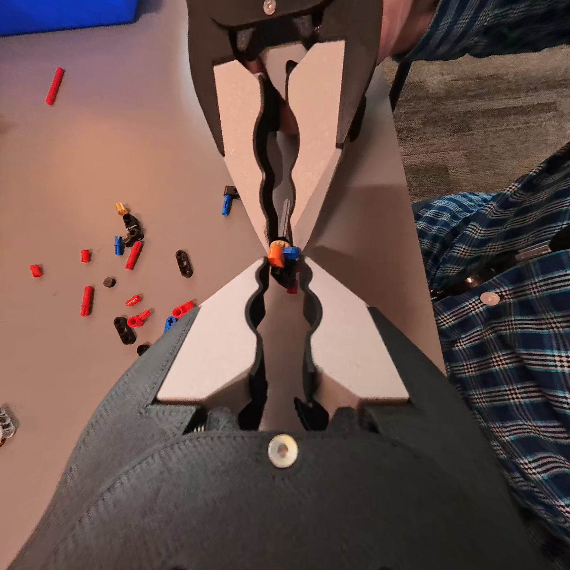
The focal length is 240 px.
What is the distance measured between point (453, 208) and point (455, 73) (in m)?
1.36

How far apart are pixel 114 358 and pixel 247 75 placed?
0.20 meters

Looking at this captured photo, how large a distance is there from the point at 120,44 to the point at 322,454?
410 millimetres

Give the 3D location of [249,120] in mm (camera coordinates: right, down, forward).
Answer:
(-18, -85, 123)

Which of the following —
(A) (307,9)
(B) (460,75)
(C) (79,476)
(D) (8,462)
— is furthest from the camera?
(B) (460,75)

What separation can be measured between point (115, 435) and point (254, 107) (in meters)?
0.14

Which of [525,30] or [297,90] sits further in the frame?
[525,30]

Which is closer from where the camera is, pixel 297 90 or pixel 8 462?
pixel 297 90

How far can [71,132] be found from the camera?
0.770ft

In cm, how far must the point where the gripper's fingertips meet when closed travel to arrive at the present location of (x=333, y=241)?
5.2

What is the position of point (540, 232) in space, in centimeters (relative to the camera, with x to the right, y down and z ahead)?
(16.4, -3.3, 15.4)

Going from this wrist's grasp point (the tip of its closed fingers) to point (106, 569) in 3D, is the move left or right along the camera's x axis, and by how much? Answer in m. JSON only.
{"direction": "left", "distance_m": 0.027}

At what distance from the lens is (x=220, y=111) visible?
12.6cm

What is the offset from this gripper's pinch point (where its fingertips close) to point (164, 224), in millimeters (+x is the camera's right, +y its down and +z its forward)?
(-101, -35, 49)

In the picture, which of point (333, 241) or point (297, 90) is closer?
point (297, 90)

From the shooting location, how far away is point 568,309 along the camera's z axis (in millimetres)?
118

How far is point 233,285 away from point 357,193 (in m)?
0.14

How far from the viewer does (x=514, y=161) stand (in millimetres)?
985

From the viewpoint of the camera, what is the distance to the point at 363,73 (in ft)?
0.34

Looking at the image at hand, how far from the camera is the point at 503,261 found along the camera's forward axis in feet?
0.48

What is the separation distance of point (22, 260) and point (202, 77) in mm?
216

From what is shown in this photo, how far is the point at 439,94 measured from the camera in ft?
3.63

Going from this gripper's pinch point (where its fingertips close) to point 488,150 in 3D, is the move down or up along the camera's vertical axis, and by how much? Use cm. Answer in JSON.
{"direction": "up", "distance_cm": 55.2}

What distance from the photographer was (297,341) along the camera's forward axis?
0.17 metres

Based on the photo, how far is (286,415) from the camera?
0.16m

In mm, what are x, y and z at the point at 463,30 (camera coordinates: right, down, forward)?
(131, -186, 175)

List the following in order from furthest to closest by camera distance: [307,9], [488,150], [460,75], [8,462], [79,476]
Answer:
[460,75]
[488,150]
[8,462]
[307,9]
[79,476]
